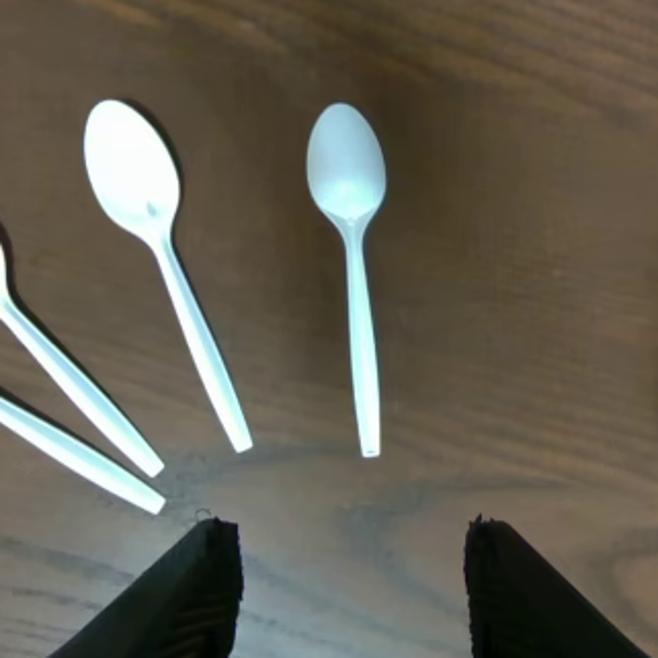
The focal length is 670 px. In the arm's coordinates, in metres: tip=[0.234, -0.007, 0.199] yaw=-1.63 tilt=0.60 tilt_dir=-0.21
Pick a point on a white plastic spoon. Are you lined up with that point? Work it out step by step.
White plastic spoon: at (128, 156)
Spot straight below the gripper: (296, 458)
Offset right in the image ≈ -0.079 m
Offset up in the image ≈ 0.137 m
Image right, in the arm's axes = (cos(yaw), sin(yaw)) = (cos(-1.63), sin(-1.63)) = (-0.059, -0.998)
Image up, in the arm's axes = (-sin(yaw), cos(yaw)) = (0.998, -0.059)
Move = offset right × image right + offset up × image up = -0.079 × (-0.059, -0.998) + 0.137 × (0.998, -0.059) = (0.141, 0.071) m
Target = tip + move = (0.234, -0.007) + (0.141, 0.071) = (0.375, 0.064) m
Distance to move = √(0.141² + 0.071²) = 0.158 m
Lined up (within 0.02 m)? 0.158 ≥ 0.02, so no
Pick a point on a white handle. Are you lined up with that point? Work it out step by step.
White handle: at (68, 451)
Spot straight below the gripper: (296, 458)
Offset right in the image ≈ -0.100 m
Offset up in the image ≈ 0.002 m
Image right, in the arm's axes = (cos(yaw), sin(yaw)) = (cos(-1.63), sin(-1.63)) = (-0.059, -0.998)
Image up, in the arm's axes = (-sin(yaw), cos(yaw)) = (0.998, -0.059)
Move = offset right × image right + offset up × image up = -0.100 × (-0.059, -0.998) + 0.002 × (0.998, -0.059) = (0.008, 0.100) m
Target = tip + move = (0.234, -0.007) + (0.008, 0.100) = (0.242, 0.093) m
Distance to move = √(0.008² + 0.100²) = 0.100 m
Lined up (within 0.02 m)? 0.100 ≥ 0.02, so no
